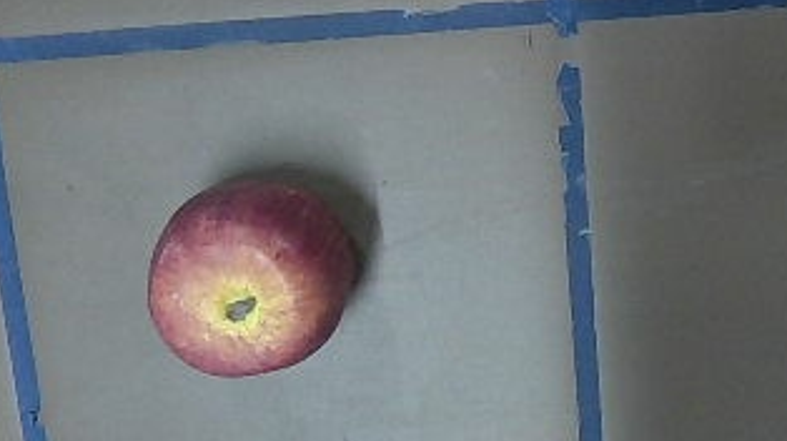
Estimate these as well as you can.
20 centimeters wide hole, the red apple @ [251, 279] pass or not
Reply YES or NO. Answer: YES
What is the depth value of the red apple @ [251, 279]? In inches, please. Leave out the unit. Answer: 17
